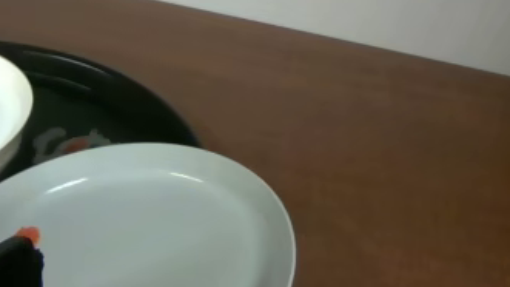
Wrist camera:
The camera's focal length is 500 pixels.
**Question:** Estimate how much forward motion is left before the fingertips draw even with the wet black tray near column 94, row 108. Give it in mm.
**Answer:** about 280 millimetres

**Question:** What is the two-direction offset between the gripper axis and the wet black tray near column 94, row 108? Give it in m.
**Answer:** left: 0.147 metres / down: 0.114 metres

